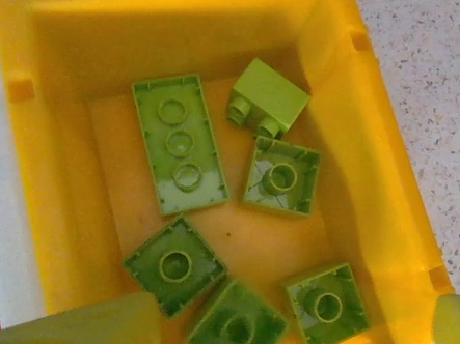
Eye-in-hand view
Operator: If the gripper's fingertips can go 200 mm, is the lime green lego at (180, 141) too far away to reach in a straight line? Return a boolean.
Robot: False
Operator: From the camera's view, is the lime green brick at (240, 327) positioned to the right of the gripper? Return a boolean.
Robot: False
Operator: I need the gripper to get closer to the lime green brick at (240, 327). In the image, should it go down or up?
Robot: Down
